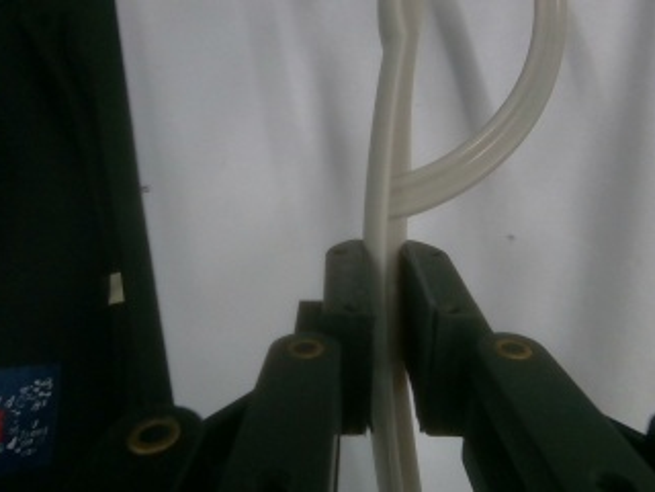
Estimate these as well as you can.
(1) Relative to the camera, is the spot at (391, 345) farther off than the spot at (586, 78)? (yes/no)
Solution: no
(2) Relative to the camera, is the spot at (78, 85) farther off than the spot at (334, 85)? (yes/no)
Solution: yes
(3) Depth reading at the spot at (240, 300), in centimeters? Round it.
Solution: 17 centimeters
